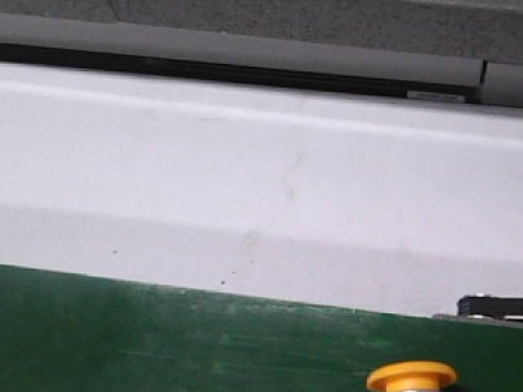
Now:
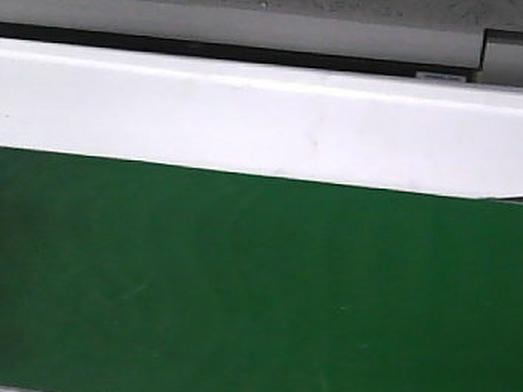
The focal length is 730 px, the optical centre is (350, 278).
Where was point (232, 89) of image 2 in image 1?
[197, 122]
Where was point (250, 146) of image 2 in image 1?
[219, 199]
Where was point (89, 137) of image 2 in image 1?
[39, 191]
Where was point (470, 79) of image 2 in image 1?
[469, 99]
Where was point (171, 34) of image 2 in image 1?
[125, 51]
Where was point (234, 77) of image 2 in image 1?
[199, 105]
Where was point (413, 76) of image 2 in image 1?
[404, 97]
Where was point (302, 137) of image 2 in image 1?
[277, 185]
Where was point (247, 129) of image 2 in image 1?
[215, 176]
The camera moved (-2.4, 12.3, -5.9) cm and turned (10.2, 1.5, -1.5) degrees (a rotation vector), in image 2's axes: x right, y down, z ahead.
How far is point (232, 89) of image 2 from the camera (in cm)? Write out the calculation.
Same point in image 1: (197, 122)
Lens distortion: small
Corrected for the turn = (197, 122) rotated by (-10.2, -1.5, 1.5) degrees = (183, 250)
Shift in y = 250 - 89 = 161 px
Pixels from centre = 250 - 278 = -28 px
Depth = (focal length * move down - pixels from centre * move ahead) / shift = (730 * 12.3 - (-28) * (-5.9)) / 161 = (8979 - 165.2) / 161 = 8813.8 / 161 = 54.7 cm
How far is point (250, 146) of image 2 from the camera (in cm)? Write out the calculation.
Same point in image 1: (219, 199)
Lens distortion: small
Corrected for the turn = (219, 199) rotated by (-10.2, -1.5, 1.5) degrees = (200, 326)
Shift in y = 326 - 146 = 180 px
Pixels from centre = 326 - 278 = 48 px
Depth = (focal length * move down - pixels from centre * move ahead) / shift = (730 * 12.3 - 48 * (-5.9)) / 180 = (8979 - (-283.2)) / 180 = 9262.2 / 180 = 51.5 cm
